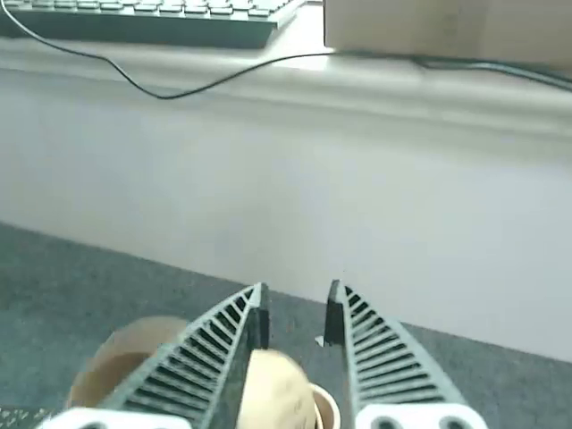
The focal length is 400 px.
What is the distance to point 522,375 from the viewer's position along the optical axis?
391 millimetres

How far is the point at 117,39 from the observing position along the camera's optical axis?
0.331 metres

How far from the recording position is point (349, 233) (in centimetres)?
39.4

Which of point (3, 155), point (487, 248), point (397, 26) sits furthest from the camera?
point (3, 155)

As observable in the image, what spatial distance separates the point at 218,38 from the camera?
30.7 centimetres

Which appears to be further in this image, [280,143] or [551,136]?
[280,143]

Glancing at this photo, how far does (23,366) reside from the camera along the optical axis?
404 mm

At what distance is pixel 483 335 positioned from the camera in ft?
1.352

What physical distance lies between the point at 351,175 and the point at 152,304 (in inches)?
11.01

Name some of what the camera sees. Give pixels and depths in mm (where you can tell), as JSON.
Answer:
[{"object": "keyboard", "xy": [143, 19], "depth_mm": 311}, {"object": "cable", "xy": [164, 96]}, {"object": "white wall", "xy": [267, 180], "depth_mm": 389}]

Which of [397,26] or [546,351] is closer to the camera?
[397,26]

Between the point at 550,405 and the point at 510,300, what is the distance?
101 millimetres

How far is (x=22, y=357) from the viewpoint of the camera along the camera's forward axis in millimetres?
411

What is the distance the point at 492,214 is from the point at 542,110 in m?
0.101

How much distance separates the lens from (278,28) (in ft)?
0.975

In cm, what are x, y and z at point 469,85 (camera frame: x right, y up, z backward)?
(11.1, 8.3, -26.1)

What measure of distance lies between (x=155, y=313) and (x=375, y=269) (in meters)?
0.251

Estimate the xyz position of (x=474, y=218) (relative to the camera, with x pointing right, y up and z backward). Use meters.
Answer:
(0.148, -0.003, -0.339)
